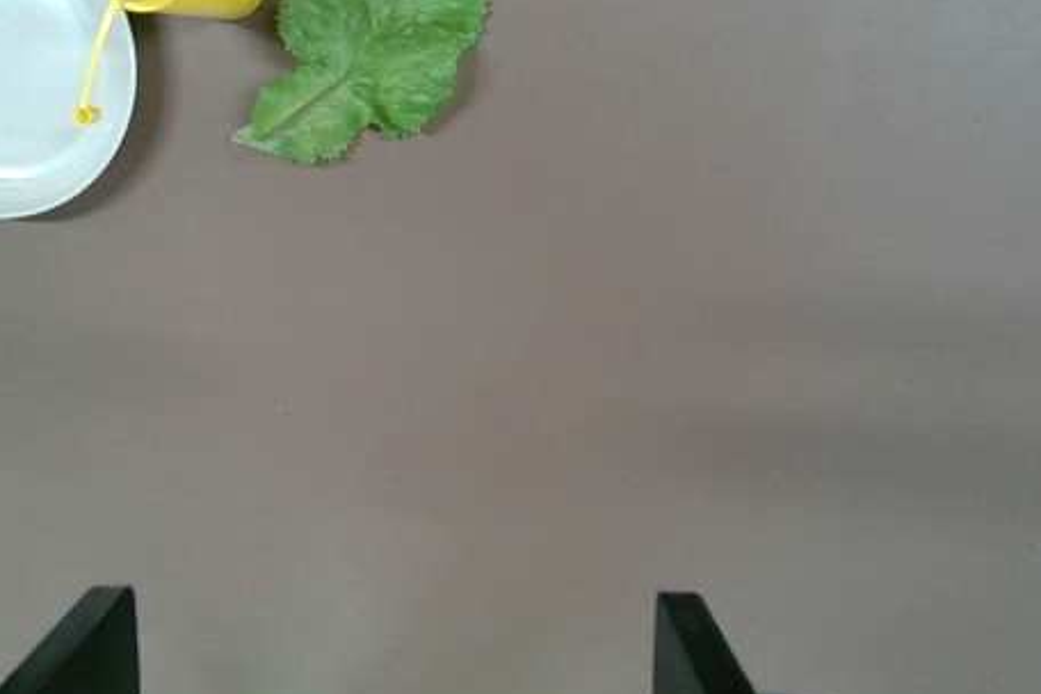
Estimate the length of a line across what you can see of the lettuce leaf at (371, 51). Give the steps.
Real size ≈ 10.9 cm
Endpoints: (276, 19), (457, 81)
Size in pixels = √((457 - 276)² + (81 - 19)²) = 191 px
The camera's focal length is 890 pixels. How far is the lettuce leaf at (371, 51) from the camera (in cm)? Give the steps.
Depth = focal length · real size / size in pixels = 890 · 10.9 / 191 = 50.8 cm
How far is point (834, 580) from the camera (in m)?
0.597
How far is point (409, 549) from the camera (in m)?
0.618
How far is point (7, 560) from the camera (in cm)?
64.9
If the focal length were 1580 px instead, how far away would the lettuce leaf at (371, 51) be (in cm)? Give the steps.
Depth = focal length · real size / size in pixels = 1580 · 10.9 / 191 = 90.2 cm
